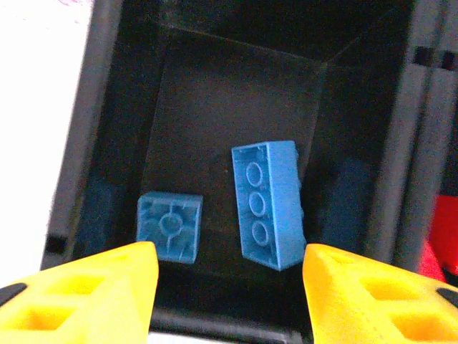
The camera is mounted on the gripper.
the small light blue lego located at (167, 216) lateral side = left
the small light blue lego located at (167, 216) camera range (metres) = 0.147
